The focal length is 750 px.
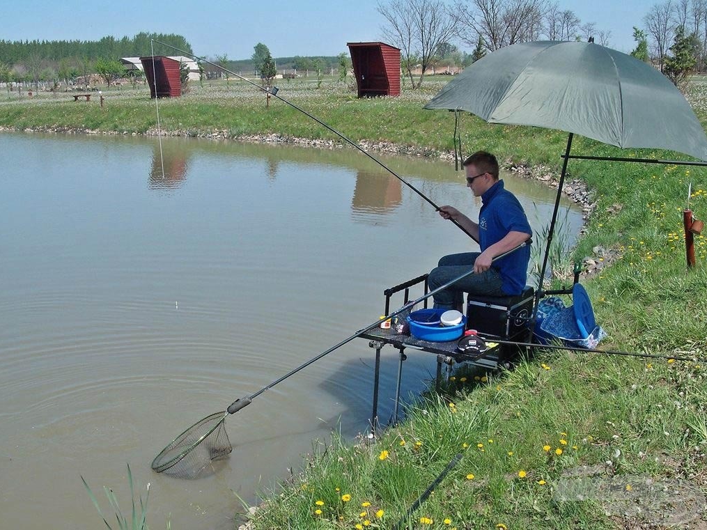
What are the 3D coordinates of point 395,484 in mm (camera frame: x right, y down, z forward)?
(205, 1061, 3615)

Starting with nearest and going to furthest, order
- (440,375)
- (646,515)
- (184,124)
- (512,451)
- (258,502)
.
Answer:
1. (646,515)
2. (512,451)
3. (258,502)
4. (440,375)
5. (184,124)

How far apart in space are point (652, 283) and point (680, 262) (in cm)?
61

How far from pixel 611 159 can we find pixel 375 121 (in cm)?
2272

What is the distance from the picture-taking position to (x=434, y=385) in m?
5.52

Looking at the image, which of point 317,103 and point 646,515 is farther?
point 317,103

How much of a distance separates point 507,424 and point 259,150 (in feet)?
74.0

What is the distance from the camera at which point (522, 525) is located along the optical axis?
10.7ft

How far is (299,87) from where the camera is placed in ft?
171

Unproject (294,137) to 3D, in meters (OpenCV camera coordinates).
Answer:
(-2.24, -4.89, 28.66)

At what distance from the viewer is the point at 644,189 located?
11365mm

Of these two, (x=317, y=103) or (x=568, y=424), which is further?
(x=317, y=103)

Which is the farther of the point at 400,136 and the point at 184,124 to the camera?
the point at 184,124

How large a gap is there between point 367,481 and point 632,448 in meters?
1.30

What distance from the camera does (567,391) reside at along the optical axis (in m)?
4.37

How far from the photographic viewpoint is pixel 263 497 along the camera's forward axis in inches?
169

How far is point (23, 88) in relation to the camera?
76.4 meters

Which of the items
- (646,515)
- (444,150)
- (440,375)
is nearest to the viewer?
(646,515)

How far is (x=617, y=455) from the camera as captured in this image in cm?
358

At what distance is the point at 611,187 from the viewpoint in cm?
1326

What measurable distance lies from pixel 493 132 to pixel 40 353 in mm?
18353

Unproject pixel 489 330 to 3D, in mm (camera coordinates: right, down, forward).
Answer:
(883, 426, 4863)

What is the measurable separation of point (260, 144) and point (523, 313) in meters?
24.2
